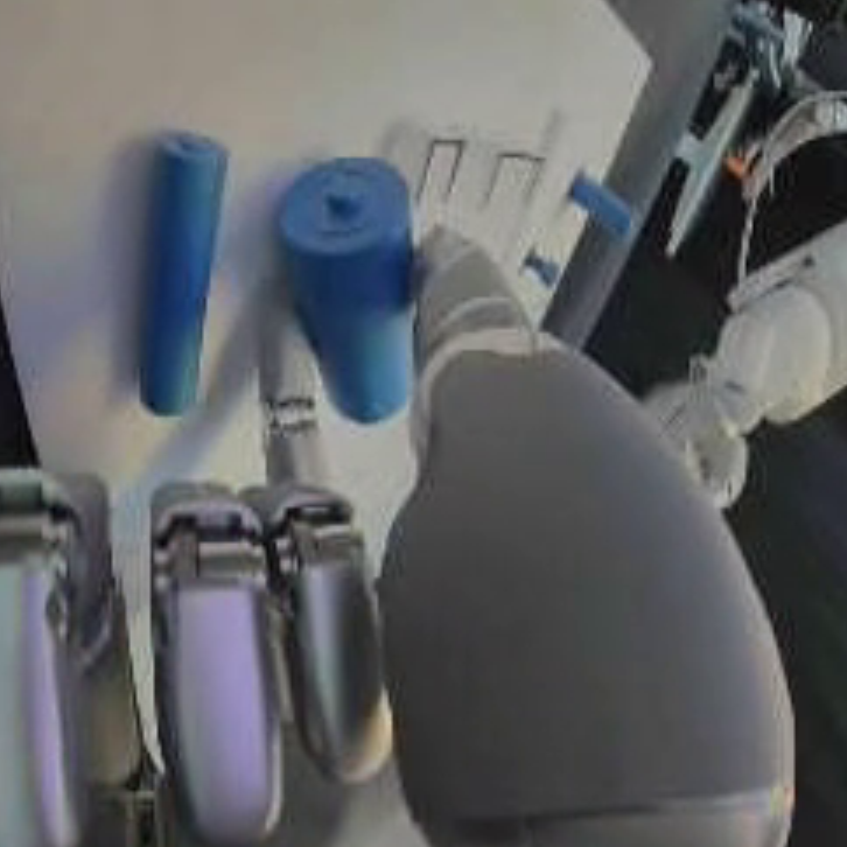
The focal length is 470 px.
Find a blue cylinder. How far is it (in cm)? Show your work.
Location: (187, 183)
Endpoints: (159, 410), (193, 136)
Apparent size = √((193 − 159)² + (410 − 136)²) = 276 px
Physical size ≈ 4.9 cm
Distance = focal length × physical size / apparent size = 470 × 4.9 / 276 = 8.3 cm
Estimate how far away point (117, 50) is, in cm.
6.5
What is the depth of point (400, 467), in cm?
30.6
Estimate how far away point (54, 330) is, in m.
0.083
